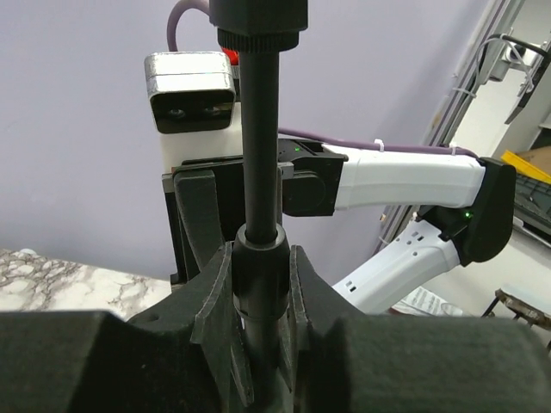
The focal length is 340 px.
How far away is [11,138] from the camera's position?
21.24 inches

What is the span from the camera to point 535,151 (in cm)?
256.7

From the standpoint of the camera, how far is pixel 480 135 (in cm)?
251.9

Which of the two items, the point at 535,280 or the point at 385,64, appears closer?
the point at 385,64

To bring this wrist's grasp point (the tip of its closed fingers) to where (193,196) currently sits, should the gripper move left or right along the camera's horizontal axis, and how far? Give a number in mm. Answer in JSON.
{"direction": "left", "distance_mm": 39}

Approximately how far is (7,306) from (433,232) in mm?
577

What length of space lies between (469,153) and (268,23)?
37.7 centimetres

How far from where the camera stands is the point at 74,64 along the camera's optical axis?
1.700 feet

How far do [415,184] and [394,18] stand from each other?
38.4 centimetres

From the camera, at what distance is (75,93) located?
53.4 cm

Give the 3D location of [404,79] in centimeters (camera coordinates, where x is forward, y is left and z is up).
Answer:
(62.1, -23.3, 24.3)

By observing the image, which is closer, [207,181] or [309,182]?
[207,181]

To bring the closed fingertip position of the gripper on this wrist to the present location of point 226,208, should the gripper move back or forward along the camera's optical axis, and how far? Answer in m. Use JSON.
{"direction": "forward", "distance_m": 0.054}

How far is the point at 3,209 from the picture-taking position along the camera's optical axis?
0.58 m

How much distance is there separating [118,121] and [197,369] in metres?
0.58

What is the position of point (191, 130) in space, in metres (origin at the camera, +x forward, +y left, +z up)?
(0.189, 0.049, 0.045)

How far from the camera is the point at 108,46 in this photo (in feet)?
1.70

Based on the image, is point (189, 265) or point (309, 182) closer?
point (189, 265)

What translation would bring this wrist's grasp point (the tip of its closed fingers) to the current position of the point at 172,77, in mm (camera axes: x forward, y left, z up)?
(9, 43, 81)

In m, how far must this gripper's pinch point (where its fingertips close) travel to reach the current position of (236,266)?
0.02

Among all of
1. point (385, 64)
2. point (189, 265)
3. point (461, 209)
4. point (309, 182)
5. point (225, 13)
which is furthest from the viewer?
point (385, 64)

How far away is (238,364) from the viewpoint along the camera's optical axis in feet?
0.51

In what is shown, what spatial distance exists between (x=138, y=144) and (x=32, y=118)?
0.16 metres

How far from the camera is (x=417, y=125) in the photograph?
664 mm

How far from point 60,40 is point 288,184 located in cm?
47.0

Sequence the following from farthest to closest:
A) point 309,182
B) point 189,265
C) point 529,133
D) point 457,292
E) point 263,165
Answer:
point 529,133, point 457,292, point 309,182, point 189,265, point 263,165

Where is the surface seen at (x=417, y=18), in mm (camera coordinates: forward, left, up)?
(580, -241, 334)
